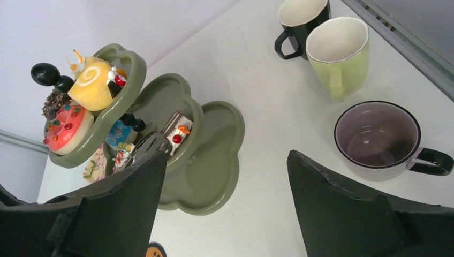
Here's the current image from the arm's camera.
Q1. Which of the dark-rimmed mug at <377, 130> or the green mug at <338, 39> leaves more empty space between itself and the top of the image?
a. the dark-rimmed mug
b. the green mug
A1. a. the dark-rimmed mug

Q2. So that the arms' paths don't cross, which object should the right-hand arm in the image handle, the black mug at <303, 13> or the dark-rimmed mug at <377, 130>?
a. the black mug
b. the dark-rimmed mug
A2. b. the dark-rimmed mug

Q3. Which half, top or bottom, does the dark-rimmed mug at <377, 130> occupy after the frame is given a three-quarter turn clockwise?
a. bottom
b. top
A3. b. top

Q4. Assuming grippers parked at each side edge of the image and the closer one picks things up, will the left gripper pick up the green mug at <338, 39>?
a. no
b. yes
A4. a. no

